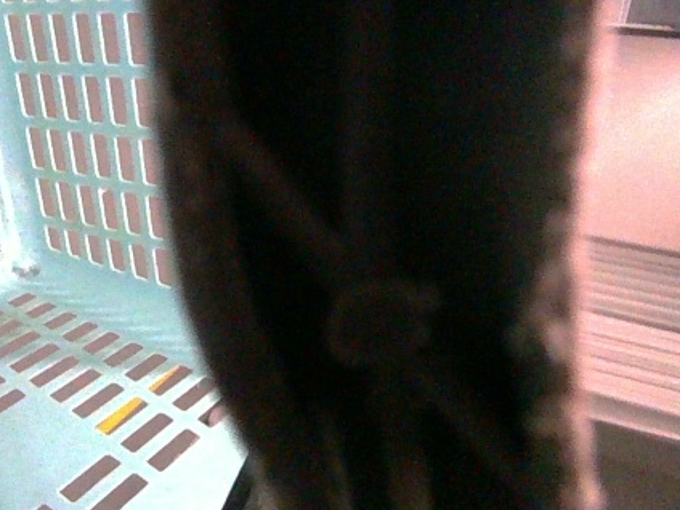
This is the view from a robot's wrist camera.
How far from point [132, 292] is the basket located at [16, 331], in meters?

0.058

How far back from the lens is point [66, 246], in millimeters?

315

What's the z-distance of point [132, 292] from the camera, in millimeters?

307

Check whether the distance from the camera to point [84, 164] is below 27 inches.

yes

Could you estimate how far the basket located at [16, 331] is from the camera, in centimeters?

29.6

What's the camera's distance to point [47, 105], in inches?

11.2

